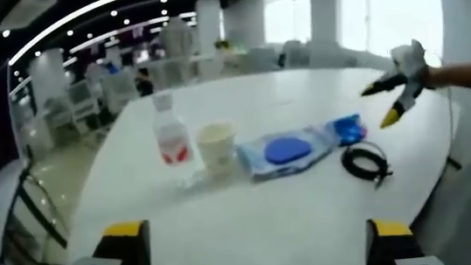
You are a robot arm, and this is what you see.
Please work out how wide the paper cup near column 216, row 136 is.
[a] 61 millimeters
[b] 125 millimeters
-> [a] 61 millimeters
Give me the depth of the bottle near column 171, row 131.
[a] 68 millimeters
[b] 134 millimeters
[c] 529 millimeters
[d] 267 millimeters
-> [d] 267 millimeters
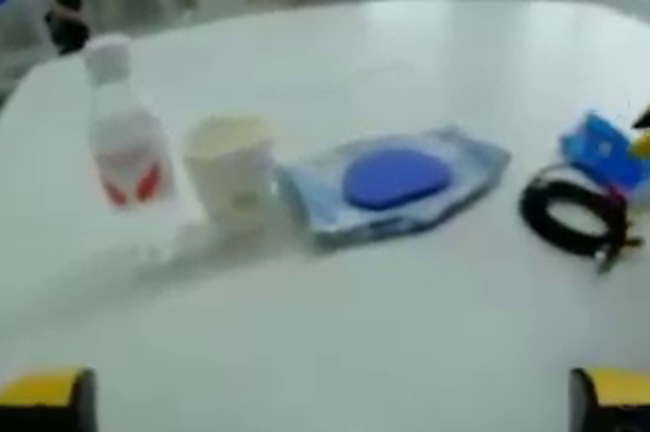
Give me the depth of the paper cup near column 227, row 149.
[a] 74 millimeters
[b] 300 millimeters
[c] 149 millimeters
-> [b] 300 millimeters
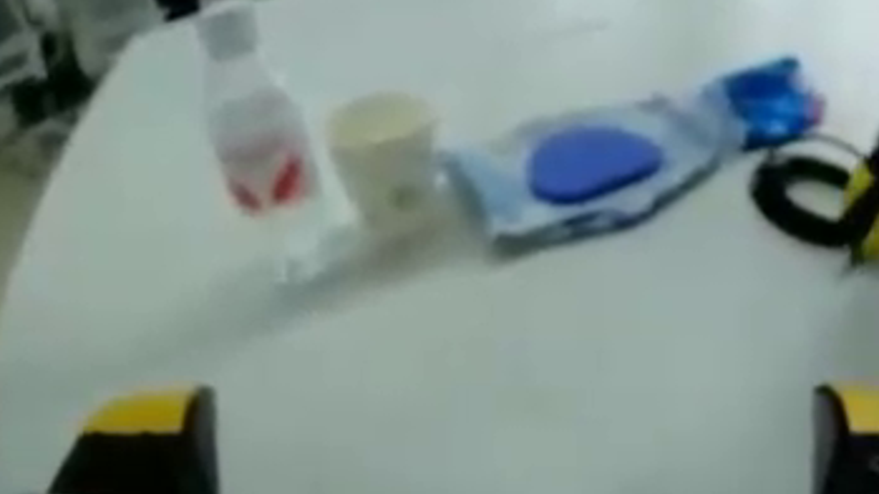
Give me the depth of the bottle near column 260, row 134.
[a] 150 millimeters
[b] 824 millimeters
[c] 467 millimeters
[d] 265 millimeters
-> [d] 265 millimeters
